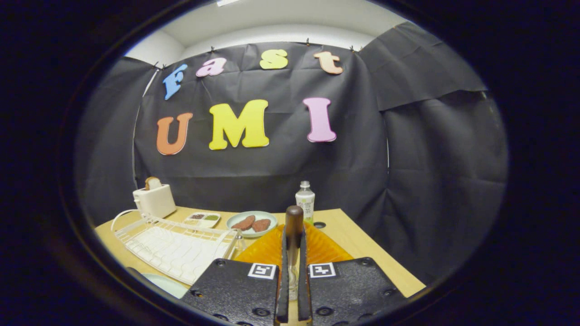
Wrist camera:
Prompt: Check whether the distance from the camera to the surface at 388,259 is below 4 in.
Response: nope

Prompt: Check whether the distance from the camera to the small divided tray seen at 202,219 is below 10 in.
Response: nope

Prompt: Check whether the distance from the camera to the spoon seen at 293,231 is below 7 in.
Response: yep

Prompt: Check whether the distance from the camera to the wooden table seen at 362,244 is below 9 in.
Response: nope

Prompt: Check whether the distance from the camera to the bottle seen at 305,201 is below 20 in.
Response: yep

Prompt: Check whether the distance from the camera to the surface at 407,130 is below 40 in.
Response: yep

